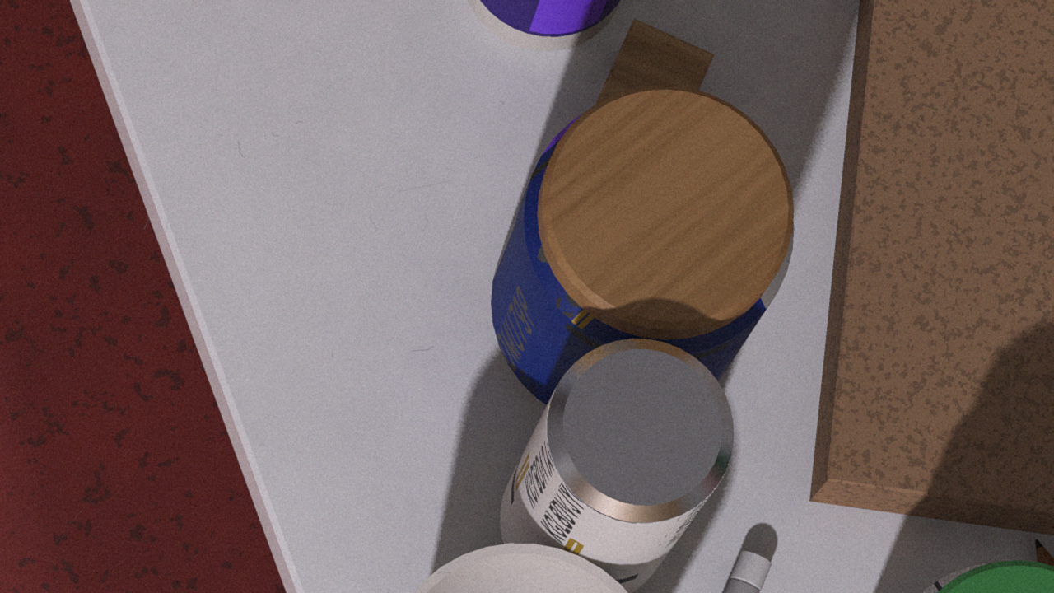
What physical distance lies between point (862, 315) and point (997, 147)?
0.234 ft

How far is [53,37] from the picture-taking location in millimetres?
1922

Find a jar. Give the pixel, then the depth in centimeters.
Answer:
(644, 235), 116.2 centimeters

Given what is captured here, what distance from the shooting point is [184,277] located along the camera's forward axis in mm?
1269

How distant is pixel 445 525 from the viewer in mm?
1256

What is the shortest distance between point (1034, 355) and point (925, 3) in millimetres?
118

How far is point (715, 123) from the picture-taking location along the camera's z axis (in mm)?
1173

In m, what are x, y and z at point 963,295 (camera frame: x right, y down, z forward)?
(0.136, 0.000, 1.262)

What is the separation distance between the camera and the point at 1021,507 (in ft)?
4.09

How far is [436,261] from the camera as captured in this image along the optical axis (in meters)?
1.28

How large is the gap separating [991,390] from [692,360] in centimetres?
15.0

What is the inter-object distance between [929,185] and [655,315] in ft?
0.49

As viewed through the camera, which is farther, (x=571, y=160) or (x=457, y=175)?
(x=457, y=175)

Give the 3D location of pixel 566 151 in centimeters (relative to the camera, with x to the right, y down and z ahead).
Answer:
(1.1, -4.2, 116.6)

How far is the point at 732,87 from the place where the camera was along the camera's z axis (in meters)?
1.30

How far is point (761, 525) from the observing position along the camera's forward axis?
126.7 cm

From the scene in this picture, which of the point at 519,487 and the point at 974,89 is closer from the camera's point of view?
the point at 519,487
